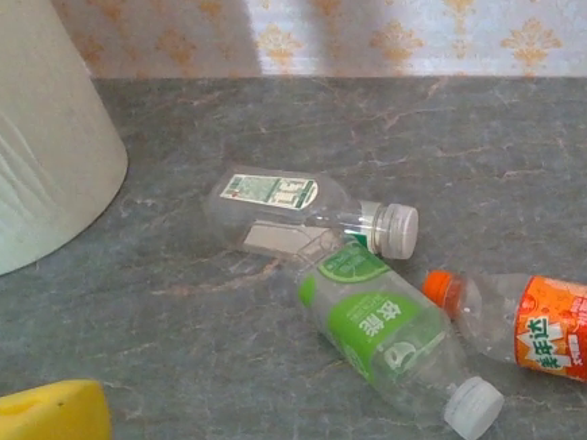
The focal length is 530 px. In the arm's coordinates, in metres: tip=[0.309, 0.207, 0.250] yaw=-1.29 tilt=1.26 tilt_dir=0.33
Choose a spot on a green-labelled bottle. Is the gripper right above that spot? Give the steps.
Green-labelled bottle: pixel (383, 332)
Spot straight below the gripper: below the image
Error right in the image ≈ -0.022 m
Error up in the image ≈ 0.126 m
Image right, in the arm's axes = (cos(yaw), sin(yaw)) = (cos(-1.29), sin(-1.29)) = (0.277, -0.961)
Image up, in the arm's axes = (-sin(yaw), cos(yaw)) = (0.961, 0.277)
Move = error right × image right + error up × image up = -0.022 × (0.277, -0.961) + 0.126 × (0.961, 0.277) = (0.115, 0.056) m
New position = tip + move = (0.309, 0.207) + (0.115, 0.056) = (0.424, 0.263) m
Distance to move = √(0.115² + 0.056²) = 0.128 m
Lined up (within 0.02 m)? 0.128 ≥ 0.02, so no
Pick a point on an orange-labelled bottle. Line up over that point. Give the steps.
Orange-labelled bottle: pixel (559, 325)
Spot straight below the gripper: below the image
Error right in the image ≈ 0.077 m
Error up in the image ≈ 0.122 m
Image right, in the arm's axes = (cos(yaw), sin(yaw)) = (cos(-1.29), sin(-1.29)) = (0.277, -0.961)
Image up, in the arm's axes = (-sin(yaw), cos(yaw)) = (0.961, 0.277)
Move = error right × image right + error up × image up = 0.077 × (0.277, -0.961) + 0.122 × (0.961, 0.277) = (0.139, -0.040) m
New position = tip + move = (0.309, 0.207) + (0.139, -0.040) = (0.448, 0.167) m
Distance to move = √(0.139² + (-0.040)²) = 0.145 m
Lined up before the move (within 0.02 m)? 0.145 ≥ 0.02, so no
